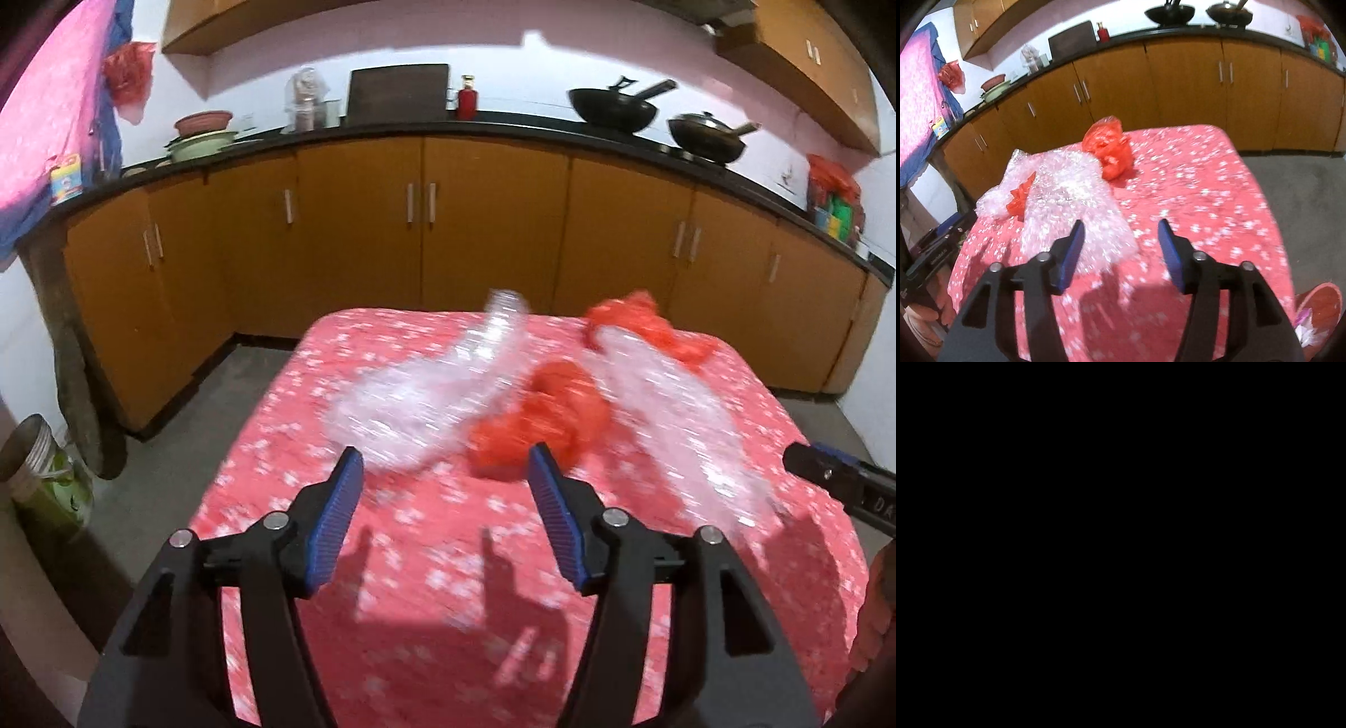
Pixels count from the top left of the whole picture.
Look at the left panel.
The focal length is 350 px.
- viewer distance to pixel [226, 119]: 1.019 metres
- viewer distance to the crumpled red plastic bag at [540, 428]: 0.186 metres
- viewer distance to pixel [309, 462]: 0.213 metres
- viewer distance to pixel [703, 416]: 0.152 metres
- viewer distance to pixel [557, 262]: 0.885 metres
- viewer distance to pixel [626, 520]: 0.070 metres
